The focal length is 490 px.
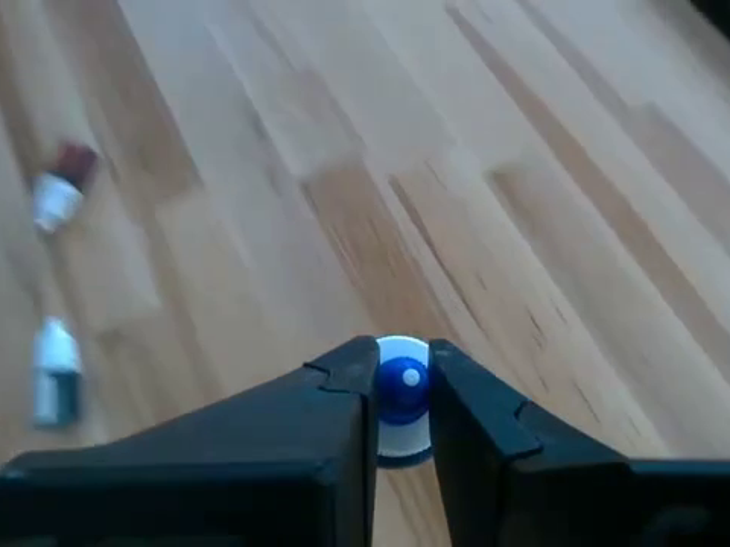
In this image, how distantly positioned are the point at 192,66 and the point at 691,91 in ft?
0.94

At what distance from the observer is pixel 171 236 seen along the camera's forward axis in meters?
0.25

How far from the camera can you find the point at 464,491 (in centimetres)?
7.5

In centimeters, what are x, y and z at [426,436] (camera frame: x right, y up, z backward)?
(1.2, -3.1, -9.5)

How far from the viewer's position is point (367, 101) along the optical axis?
27.9 cm

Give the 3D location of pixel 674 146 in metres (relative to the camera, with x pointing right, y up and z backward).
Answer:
(0.168, 0.069, -0.268)

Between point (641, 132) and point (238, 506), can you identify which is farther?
point (641, 132)

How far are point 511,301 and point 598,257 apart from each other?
51 millimetres

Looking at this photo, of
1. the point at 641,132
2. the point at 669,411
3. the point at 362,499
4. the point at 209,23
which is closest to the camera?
the point at 362,499

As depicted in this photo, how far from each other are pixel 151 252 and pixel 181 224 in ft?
0.07

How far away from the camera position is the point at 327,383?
75 mm

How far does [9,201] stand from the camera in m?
0.26

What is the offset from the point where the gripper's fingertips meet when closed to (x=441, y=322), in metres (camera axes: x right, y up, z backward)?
(0.027, -0.005, -0.126)

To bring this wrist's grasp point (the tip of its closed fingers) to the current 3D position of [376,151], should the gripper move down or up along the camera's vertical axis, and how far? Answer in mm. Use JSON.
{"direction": "up", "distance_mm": 85}

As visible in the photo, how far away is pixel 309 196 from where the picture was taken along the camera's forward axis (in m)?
0.26

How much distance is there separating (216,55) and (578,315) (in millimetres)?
247

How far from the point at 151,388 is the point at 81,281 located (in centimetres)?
6.7

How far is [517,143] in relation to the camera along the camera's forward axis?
26.9 centimetres

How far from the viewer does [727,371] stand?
0.23 metres

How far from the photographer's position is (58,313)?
9.34 inches

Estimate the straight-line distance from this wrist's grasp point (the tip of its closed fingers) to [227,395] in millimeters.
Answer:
141

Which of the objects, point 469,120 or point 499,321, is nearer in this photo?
point 499,321

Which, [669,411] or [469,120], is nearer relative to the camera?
[669,411]

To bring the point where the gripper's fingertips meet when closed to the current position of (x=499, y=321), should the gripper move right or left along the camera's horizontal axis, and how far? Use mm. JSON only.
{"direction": "right", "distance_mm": 54}

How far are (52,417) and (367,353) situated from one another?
17.7cm

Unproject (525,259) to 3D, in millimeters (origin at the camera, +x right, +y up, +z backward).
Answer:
(79, 7, -246)

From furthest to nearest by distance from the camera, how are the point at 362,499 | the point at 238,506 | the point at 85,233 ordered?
the point at 85,233 > the point at 362,499 > the point at 238,506
